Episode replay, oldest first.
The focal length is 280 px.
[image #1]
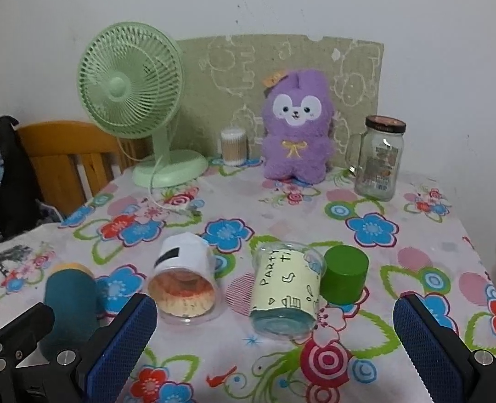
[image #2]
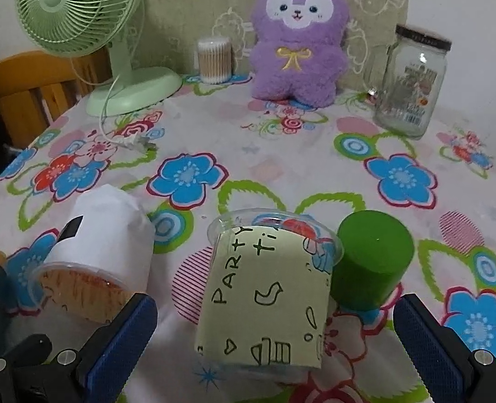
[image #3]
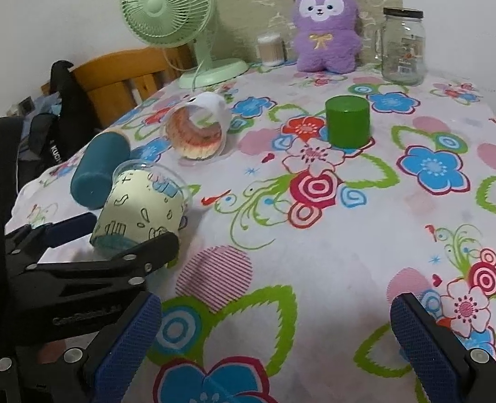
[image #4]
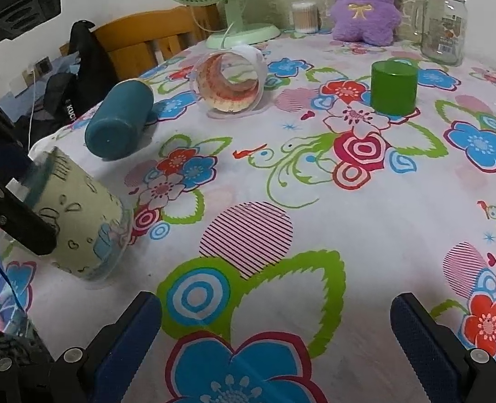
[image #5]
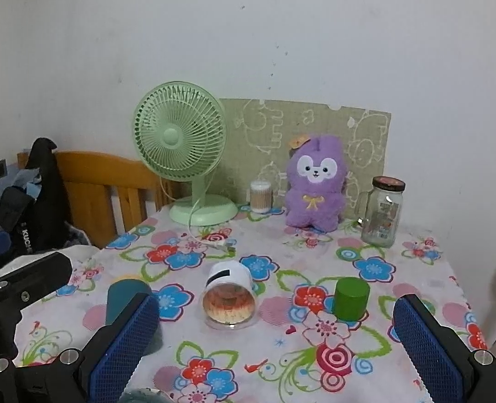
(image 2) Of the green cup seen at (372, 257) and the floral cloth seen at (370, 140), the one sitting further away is the floral cloth.
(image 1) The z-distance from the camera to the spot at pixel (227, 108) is 62 cm.
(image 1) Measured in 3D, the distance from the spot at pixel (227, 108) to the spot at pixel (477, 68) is 58 cm.
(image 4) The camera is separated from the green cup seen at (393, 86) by 23 cm.
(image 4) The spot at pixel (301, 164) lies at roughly 22 cm from the camera.
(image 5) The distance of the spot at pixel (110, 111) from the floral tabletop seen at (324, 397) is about 96 cm.
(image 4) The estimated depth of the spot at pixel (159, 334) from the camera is 14 cm.
